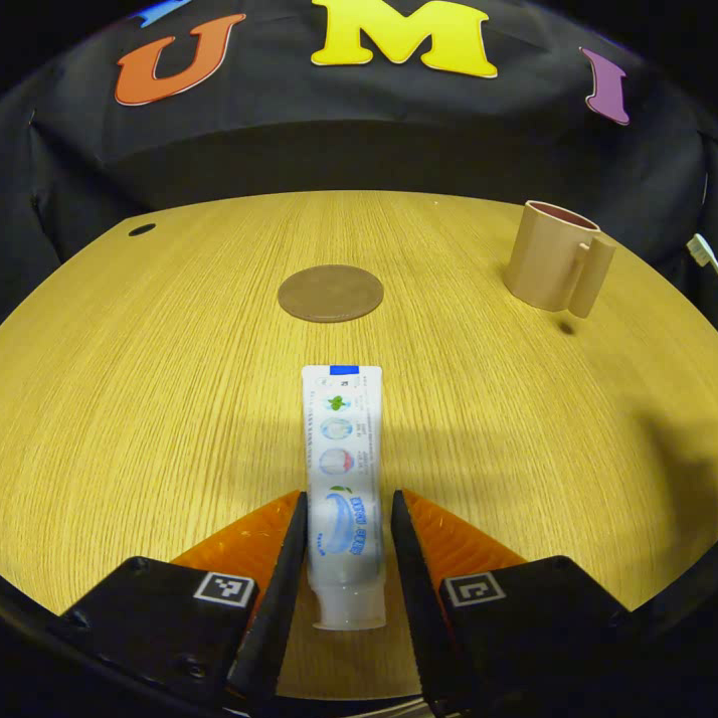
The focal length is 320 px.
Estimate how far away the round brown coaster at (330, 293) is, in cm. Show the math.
Physical size ≈ 9.0 cm
Edge pixels: (278, 294), (383, 294)
Size in the image = 383 − 278 = 105 px
Distance = focal length × physical size ÷ size in the image = 320 × 9.0 ÷ 105 = 27.4 cm
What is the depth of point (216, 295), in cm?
26.6
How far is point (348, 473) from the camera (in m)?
0.13
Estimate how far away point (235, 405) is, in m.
0.18
